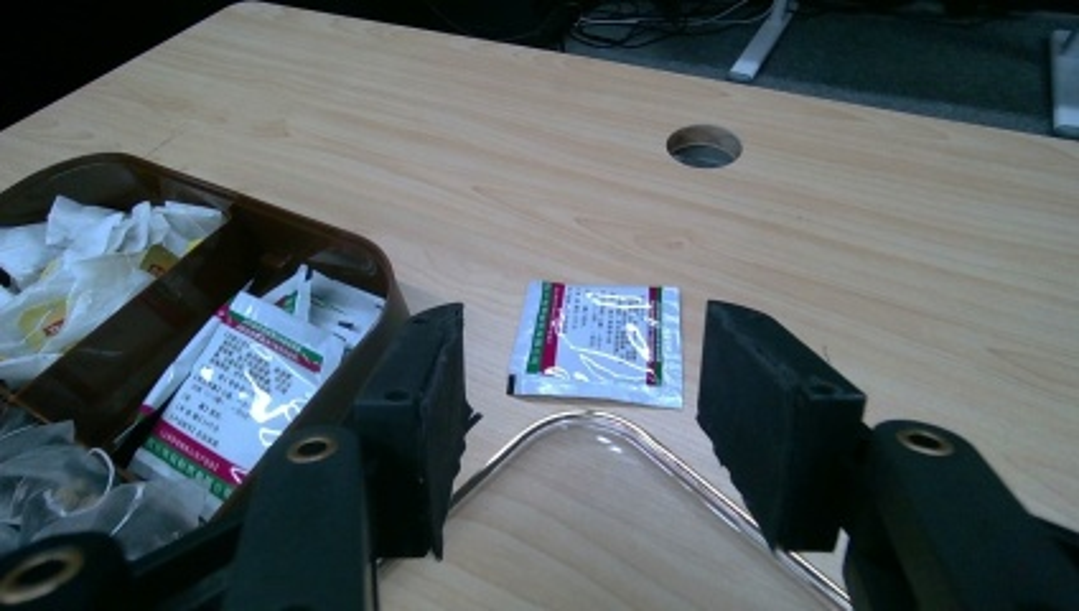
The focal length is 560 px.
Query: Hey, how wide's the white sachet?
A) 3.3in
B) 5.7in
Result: A) 3.3in
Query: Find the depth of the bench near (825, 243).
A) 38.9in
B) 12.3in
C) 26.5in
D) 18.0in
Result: B) 12.3in
